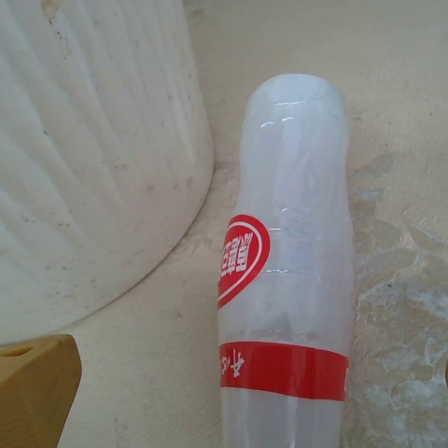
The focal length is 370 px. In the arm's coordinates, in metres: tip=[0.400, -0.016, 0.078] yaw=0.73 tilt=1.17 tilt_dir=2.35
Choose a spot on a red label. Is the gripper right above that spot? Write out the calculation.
Red label: at (283, 370)
Spot straight below the gripper: (272, 382)
Gap right in the image ≈ 0.003 m
Gap up in the image ≈ 0.004 m
Image right, in the arm's axes = (cos(yaw), sin(yaw)) = (cos(0.73), sin(0.73)) = (0.745, 0.667)
Image up, in the arm's axes = (-sin(yaw), cos(yaw)) = (-0.667, 0.745)
Move = gap right × image right + gap up × image up = 0.003 × (0.745, 0.667) + 0.004 × (-0.667, 0.745) = (0.000, 0.005) m
Goal = tip + move = (0.400, -0.016) + (0.000, 0.005) = (0.400, -0.011) m
Length of the move = √(0.000² + 0.005²) = 0.005 m
Lined up (within 0.02 m)? 0.005 < 0.02, so yes
